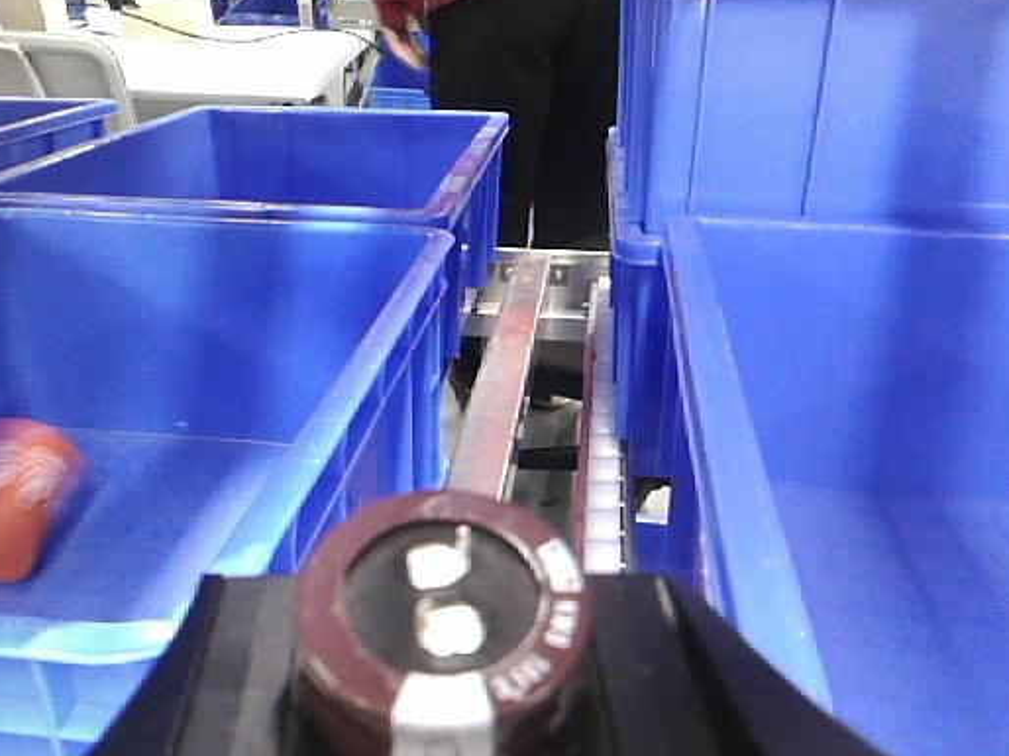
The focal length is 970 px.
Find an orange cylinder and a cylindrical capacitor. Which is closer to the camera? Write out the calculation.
Orange cylinder: at (32, 470), depth ≈ 54.7 cm
Cylindrical capacitor: at (442, 603), depth ≈ 9.5 cm
Compare the depths: 9.5 < 54.7
Closer: cylindrical capacitor
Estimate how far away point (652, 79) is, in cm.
57.1
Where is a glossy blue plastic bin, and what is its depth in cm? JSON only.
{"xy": [240, 374], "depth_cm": 64.2}
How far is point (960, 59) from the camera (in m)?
0.534
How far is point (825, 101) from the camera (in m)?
0.555
